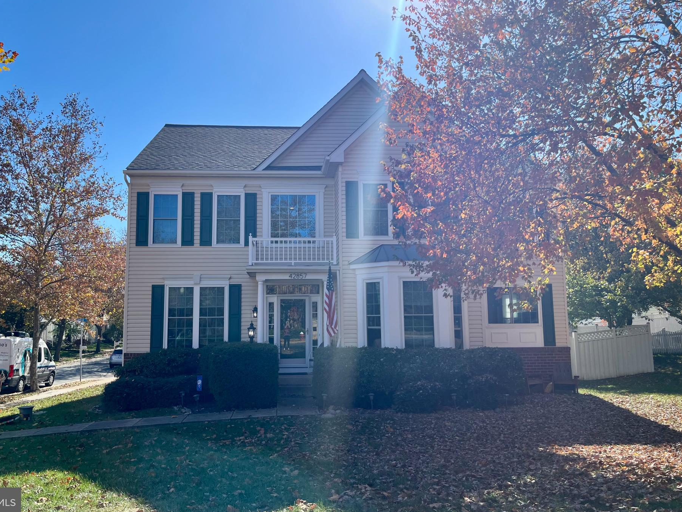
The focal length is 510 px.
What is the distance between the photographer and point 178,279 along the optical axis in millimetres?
16248

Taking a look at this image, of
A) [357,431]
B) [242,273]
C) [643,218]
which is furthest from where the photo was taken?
[242,273]

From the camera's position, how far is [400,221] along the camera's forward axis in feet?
47.6

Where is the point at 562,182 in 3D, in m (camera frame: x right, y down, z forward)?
(4.08, -1.35, 9.56)

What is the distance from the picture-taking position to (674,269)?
372 inches

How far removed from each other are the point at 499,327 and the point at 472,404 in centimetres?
376

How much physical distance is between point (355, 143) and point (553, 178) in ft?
25.3

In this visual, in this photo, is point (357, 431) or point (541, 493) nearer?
point (541, 493)

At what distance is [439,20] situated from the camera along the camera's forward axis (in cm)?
855

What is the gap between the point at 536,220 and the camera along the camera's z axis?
8.17 metres

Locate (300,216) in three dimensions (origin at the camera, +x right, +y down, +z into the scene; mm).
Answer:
(-1338, -1282, 16698)

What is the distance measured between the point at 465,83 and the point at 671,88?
2.92 m

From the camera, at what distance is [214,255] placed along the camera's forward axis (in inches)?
647

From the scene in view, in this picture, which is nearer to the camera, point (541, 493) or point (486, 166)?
point (541, 493)

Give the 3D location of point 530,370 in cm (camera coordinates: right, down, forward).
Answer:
(555, 336, 1518)

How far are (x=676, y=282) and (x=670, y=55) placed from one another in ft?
54.6

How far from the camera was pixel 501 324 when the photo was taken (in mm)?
15183

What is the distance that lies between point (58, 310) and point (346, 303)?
1182 centimetres

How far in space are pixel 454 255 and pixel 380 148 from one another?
7.61m

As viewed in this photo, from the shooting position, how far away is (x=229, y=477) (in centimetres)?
710

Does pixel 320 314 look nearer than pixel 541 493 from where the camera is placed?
No

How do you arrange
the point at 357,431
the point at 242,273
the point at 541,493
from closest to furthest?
the point at 541,493 → the point at 357,431 → the point at 242,273

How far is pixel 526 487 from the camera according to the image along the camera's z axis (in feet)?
21.8
